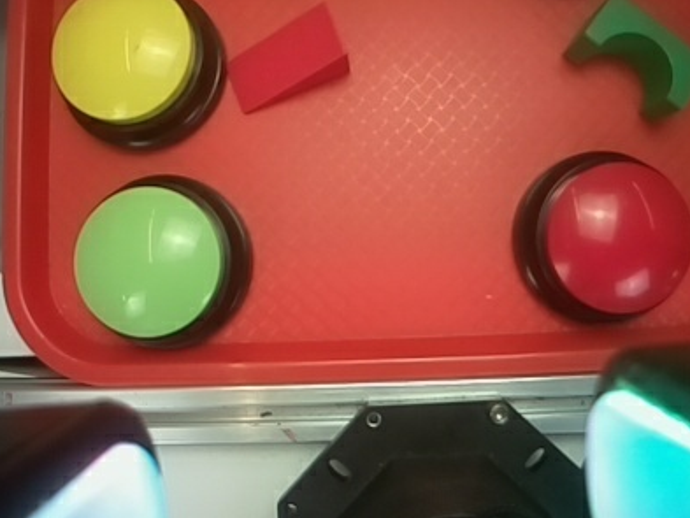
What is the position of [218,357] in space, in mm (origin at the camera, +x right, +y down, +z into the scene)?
(-63, 49, 296)

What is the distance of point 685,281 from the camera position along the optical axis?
294 mm

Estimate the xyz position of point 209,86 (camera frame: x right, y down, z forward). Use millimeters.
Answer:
(-70, -88, 297)

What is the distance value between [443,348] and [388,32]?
170mm

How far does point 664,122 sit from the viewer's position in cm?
29.5

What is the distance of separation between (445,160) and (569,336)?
112mm

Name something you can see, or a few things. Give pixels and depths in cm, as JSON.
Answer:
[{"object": "red button", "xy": [608, 232], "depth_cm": 26.8}, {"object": "green arch block", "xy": [643, 53], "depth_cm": 28.2}, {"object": "green button", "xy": [155, 262], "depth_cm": 27.4}, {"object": "small dark-red wedge block", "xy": [288, 60], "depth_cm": 29.4}, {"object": "yellow button", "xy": [130, 60], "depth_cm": 27.7}, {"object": "red tray", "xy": [415, 278], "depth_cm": 30.1}]

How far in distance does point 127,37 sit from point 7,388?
7.74 inches

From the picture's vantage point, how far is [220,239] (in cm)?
27.6

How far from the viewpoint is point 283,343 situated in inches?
11.92

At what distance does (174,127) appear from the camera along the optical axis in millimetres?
298

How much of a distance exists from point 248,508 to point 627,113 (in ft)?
0.943

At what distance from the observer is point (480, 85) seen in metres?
0.302

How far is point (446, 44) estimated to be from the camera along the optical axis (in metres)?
0.303

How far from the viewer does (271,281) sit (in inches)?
11.98
